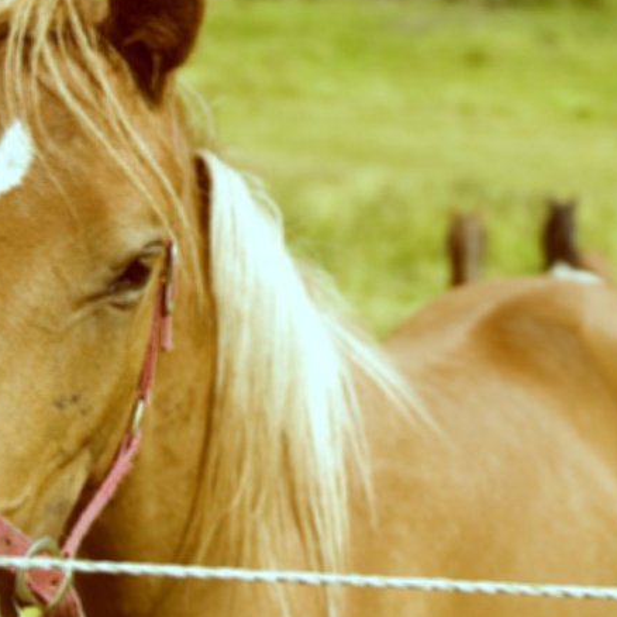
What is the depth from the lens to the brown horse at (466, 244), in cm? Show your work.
Edges: (461, 210), (461, 286)
Real size across the line of sight: about 36.4 cm
Apparent size = 286 - 210 = 76 px
Focal length: about 1240 px
Distance from the camera = focal length * real size / apparent size = 1240 * 36.4 / 76 = 593.9 cm
